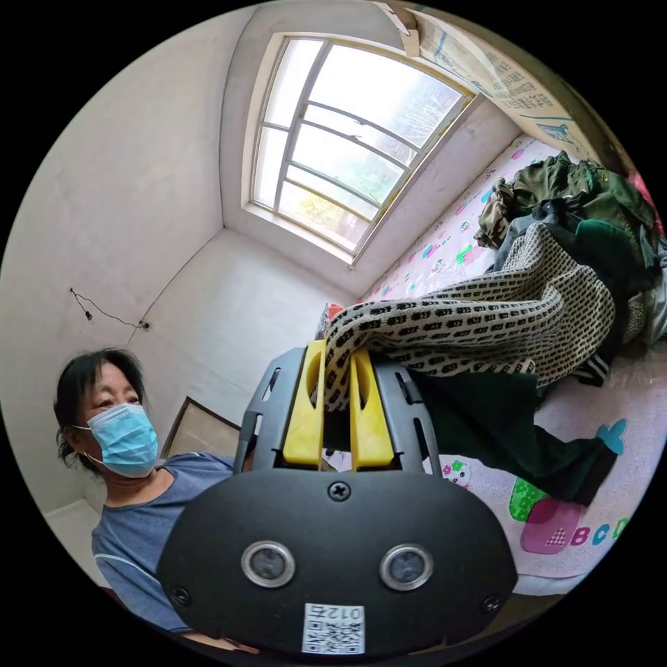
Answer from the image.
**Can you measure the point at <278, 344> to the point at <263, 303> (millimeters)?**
802 millimeters.

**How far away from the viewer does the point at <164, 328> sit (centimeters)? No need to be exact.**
254 centimeters.

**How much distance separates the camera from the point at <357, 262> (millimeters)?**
3230 millimeters.

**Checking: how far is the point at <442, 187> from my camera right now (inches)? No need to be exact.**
64 inches.

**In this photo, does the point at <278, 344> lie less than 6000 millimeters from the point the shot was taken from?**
Yep.

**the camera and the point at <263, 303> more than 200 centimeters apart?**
Yep.

